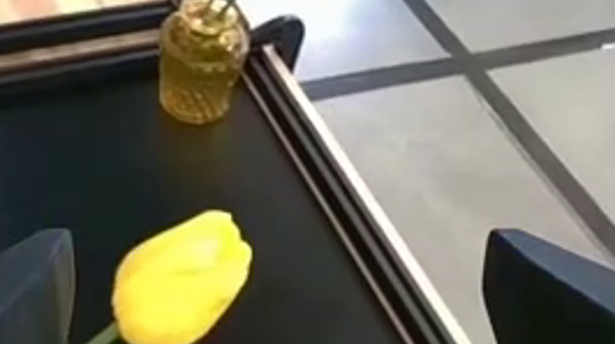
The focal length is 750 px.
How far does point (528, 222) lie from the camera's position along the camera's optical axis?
1.828 metres

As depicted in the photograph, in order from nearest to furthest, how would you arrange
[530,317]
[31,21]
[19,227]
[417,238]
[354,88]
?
[530,317] < [19,227] < [31,21] < [417,238] < [354,88]

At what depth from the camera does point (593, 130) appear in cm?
210.9

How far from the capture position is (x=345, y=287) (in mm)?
574

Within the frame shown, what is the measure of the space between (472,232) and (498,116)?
426 millimetres

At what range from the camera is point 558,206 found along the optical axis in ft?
6.189

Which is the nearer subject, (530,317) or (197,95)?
(530,317)

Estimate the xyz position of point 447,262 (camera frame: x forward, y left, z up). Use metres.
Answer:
(1.690, -0.300, -0.195)

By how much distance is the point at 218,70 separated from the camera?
0.595 metres

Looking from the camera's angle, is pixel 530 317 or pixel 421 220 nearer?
pixel 530 317

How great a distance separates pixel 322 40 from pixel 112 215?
1.595 m

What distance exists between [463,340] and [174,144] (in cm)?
27.3

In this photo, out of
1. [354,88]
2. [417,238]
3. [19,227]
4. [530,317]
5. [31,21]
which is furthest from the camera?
[354,88]

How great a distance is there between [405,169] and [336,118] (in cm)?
21.5

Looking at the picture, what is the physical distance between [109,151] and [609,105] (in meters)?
1.886

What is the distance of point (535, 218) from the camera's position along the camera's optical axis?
1.845m

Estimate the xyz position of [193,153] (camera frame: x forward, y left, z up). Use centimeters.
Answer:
(62.4, 9.7, 1.6)

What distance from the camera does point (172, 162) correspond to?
61.1 centimetres

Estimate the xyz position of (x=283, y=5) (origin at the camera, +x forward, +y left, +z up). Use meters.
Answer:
(2.162, 0.074, 0.483)

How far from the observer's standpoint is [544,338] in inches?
3.80

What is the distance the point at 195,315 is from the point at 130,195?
37.7 centimetres

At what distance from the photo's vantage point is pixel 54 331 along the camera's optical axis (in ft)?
0.300
